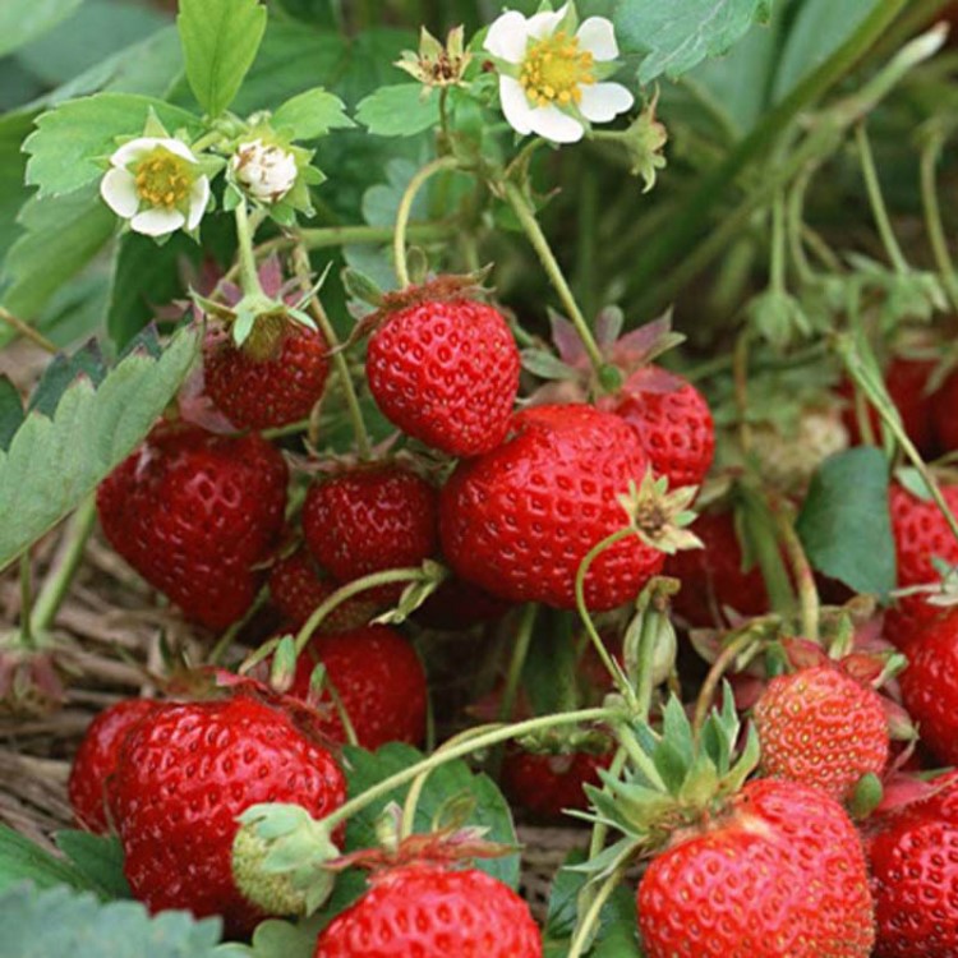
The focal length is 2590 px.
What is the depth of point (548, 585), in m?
0.480
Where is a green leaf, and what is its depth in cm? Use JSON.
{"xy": [91, 137], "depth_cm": 46.6}
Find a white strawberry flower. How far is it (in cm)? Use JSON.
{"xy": [156, 185], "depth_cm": 45.8}
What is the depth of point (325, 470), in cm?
49.0
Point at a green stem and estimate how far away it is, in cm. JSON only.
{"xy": [463, 751], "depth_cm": 43.5}
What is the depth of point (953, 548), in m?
0.545
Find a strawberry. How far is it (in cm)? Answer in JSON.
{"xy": [208, 795], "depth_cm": 44.4}
